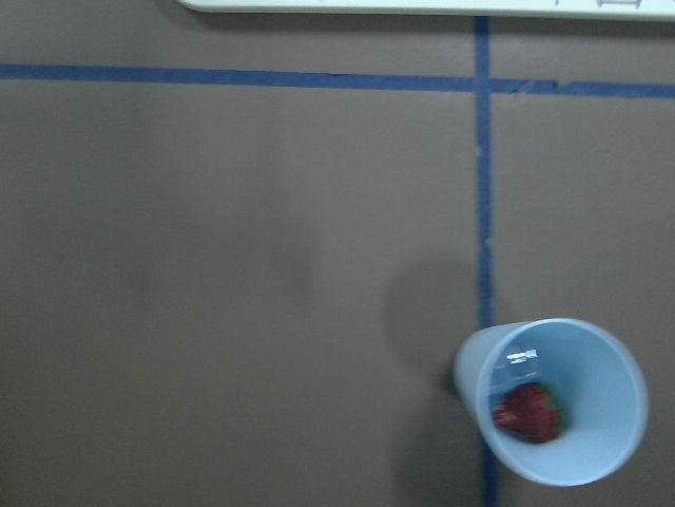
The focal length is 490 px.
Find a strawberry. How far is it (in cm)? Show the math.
Pixel: (528, 412)
Edges: (505, 397), (562, 426)
Apparent size = sqrt((562 - 505)^2 + (426 - 397)^2) = 64 px
Actual size: about 3.5 cm
Distance from the camera = focal length * actual size / apparent size = 490 * 3.5 / 64 = 26.8 cm
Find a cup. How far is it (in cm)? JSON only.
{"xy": [573, 356], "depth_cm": 26.6}
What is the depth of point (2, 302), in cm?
31.1
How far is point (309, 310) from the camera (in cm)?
31.2
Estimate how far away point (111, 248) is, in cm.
31.3
